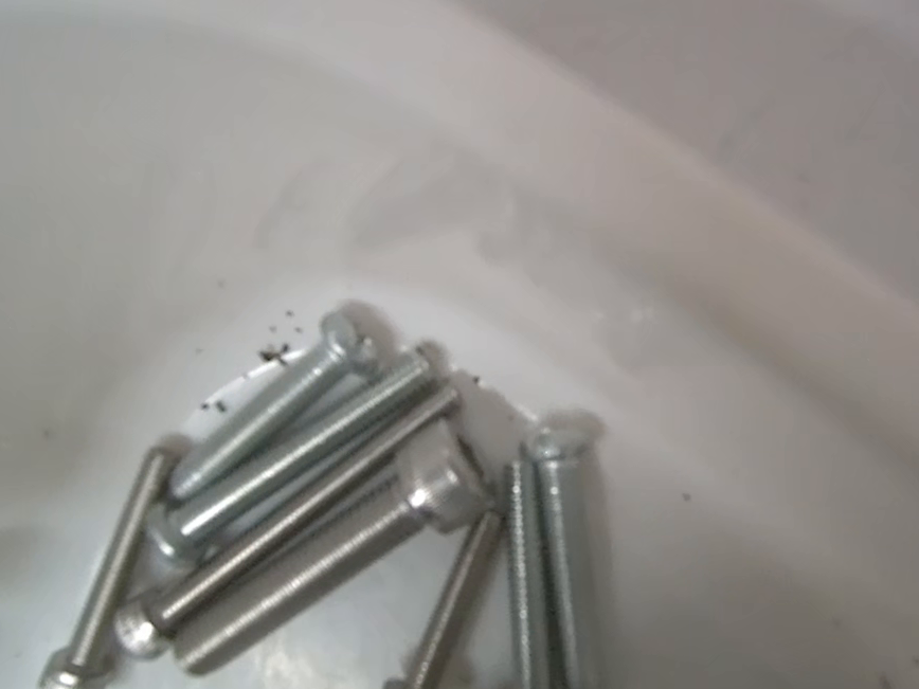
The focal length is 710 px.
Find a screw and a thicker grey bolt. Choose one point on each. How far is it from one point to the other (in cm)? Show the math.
Screw: at (437, 494), depth ≈ 9.7 cm
Thicker grey bolt: at (346, 354), depth ≈ 9.7 cm
Offset in the image plane ≈ 2.2 cm
Depth offset = 9.7 - 9.7 = 0.0 cm
Total distance = √(offset in the image plane² + depth offset²) = √(2.2² + 0.0²) = 2.2 cm
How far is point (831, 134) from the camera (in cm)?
9.6
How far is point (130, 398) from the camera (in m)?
0.102
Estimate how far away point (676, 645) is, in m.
0.097
